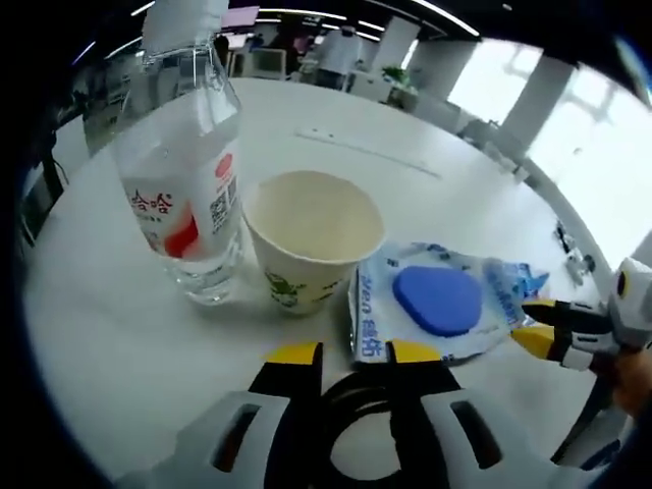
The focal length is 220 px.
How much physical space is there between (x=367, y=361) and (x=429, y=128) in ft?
2.882

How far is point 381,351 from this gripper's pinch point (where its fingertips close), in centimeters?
3.7

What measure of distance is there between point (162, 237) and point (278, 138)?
30.2 cm

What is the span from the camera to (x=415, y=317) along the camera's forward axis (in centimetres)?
17.0

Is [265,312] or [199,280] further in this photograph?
[265,312]

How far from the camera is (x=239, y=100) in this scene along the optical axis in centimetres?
40.5

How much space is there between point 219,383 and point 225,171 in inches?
4.99

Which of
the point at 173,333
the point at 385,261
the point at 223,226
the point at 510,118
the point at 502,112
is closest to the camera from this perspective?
the point at 223,226

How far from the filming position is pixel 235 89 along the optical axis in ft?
1.557

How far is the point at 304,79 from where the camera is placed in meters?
2.090

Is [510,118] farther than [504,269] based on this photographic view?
Yes

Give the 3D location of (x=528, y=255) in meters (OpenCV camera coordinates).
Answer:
(0.399, 0.008, 0.352)

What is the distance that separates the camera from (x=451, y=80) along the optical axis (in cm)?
287.9

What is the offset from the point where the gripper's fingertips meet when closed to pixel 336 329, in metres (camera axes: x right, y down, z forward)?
(-0.005, 0.008, 0.030)

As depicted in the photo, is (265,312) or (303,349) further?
(265,312)

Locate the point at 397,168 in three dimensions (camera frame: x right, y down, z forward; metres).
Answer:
(0.090, -0.146, 0.355)

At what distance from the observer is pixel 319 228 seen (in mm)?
138

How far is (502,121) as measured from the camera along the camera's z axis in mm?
1944

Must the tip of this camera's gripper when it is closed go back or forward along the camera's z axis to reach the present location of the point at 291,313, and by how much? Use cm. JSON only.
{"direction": "forward", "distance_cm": 2.4}

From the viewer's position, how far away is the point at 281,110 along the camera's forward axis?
403 millimetres

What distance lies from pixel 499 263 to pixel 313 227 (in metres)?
0.255

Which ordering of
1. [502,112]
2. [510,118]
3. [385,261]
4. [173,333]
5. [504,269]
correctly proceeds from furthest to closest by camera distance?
[502,112] > [510,118] > [504,269] > [385,261] > [173,333]

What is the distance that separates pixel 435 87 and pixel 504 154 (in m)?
2.992

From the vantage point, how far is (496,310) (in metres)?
0.198

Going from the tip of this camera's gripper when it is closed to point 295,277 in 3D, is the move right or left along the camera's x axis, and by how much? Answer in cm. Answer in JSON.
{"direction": "left", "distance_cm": 2.2}

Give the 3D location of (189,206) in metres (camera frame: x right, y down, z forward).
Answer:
(-0.060, -0.017, 0.065)

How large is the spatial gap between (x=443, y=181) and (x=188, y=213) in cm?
43.4
